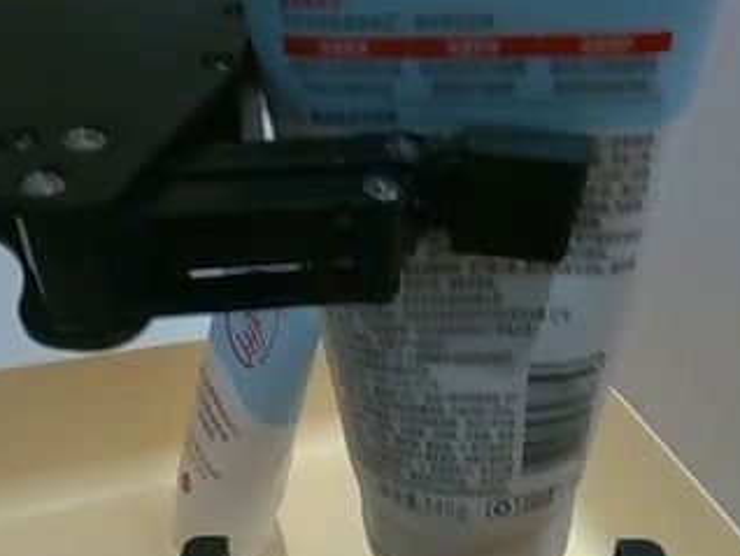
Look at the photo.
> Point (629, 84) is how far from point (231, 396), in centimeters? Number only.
25.8
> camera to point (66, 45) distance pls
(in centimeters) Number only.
13.7
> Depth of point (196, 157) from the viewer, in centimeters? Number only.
12.2
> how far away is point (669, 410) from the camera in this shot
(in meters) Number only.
0.437
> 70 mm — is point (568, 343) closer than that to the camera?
No
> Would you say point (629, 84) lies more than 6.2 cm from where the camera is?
Yes
